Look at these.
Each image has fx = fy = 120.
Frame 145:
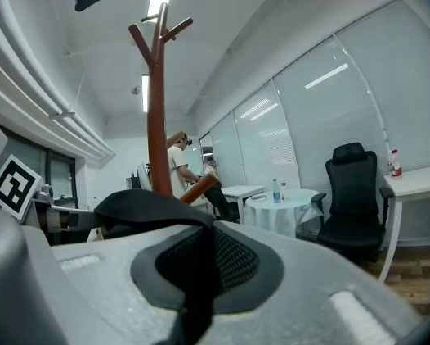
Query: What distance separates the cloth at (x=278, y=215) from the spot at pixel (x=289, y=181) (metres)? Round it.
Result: It's about 0.9 metres.
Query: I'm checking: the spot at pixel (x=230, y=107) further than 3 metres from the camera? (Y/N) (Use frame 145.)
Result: N
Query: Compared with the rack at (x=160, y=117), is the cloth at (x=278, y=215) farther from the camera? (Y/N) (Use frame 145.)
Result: Y
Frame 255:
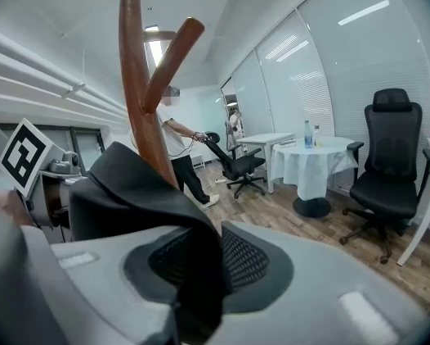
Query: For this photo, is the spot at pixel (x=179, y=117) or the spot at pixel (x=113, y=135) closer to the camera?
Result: The spot at pixel (x=113, y=135) sits closer.
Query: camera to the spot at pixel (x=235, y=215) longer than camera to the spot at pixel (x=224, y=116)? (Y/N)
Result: N
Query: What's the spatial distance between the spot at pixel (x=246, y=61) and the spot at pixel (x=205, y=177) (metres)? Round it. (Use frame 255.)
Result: 2.7 metres
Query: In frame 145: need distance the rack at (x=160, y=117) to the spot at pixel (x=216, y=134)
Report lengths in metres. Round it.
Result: I'd say 3.1 metres.
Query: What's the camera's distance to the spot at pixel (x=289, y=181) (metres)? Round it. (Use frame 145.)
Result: I'd say 1.6 metres.
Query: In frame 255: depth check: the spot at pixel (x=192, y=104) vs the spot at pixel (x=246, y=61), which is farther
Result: The spot at pixel (x=192, y=104), I'd say.
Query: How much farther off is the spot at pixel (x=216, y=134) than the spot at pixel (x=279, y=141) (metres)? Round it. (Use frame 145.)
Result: The spot at pixel (x=216, y=134) is 1.5 metres farther back.
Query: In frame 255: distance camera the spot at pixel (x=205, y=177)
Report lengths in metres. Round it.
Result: Roughly 3.0 metres.
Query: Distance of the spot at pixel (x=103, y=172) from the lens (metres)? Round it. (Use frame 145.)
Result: Looks like 2.8 metres.
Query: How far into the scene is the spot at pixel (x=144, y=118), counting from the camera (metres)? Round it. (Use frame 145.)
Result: Close to 3.4 metres.
